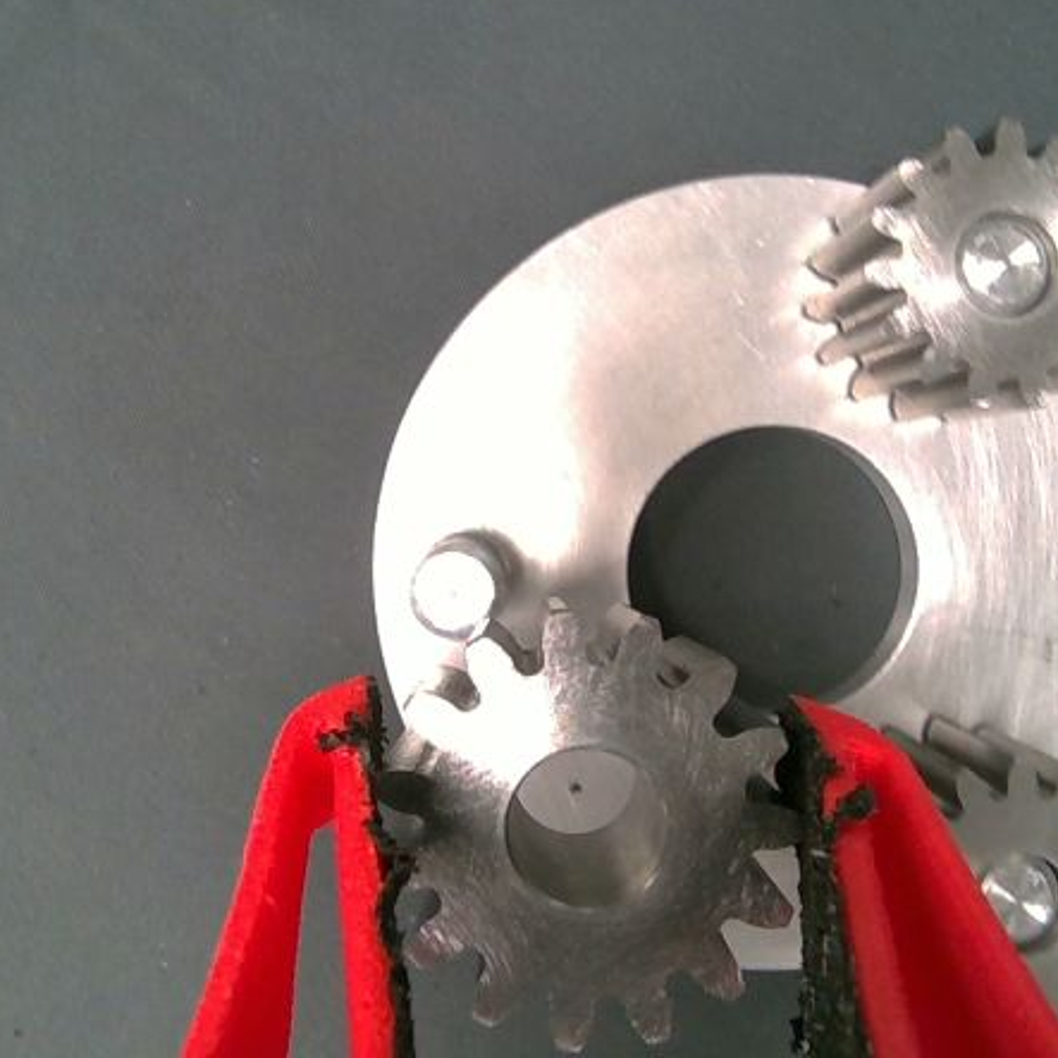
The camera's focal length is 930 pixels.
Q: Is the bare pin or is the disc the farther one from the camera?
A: The disc
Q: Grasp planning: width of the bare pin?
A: Around 1.2 centimetres
